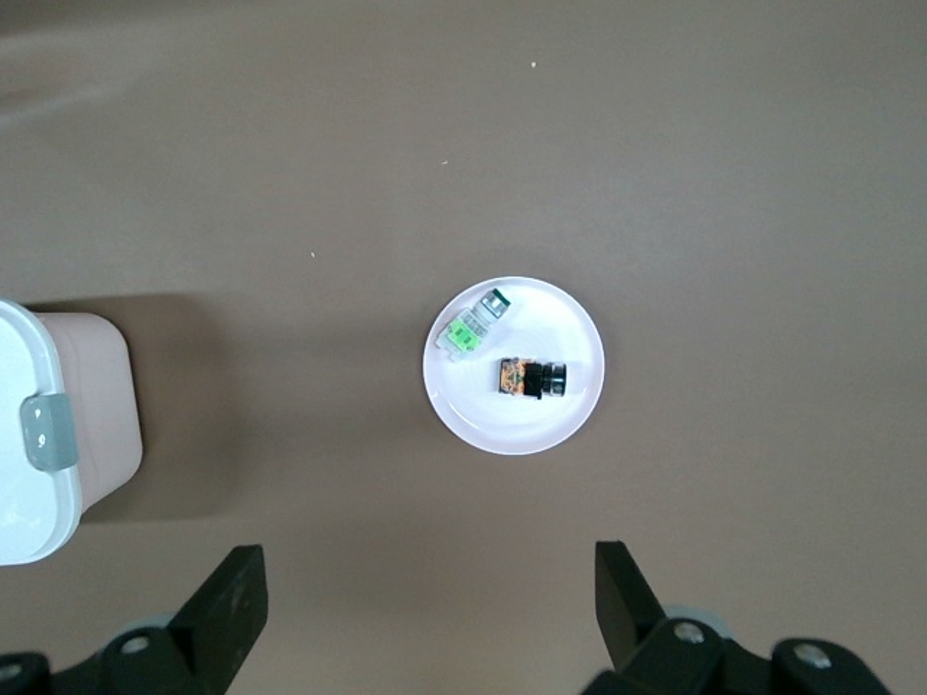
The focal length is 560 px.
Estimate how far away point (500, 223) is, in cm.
57.6
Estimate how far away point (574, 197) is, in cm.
56.8
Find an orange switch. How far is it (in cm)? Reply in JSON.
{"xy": [532, 381], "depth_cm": 56.7}
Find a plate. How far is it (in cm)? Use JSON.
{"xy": [501, 426], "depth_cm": 59.8}
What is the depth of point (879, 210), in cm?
54.7
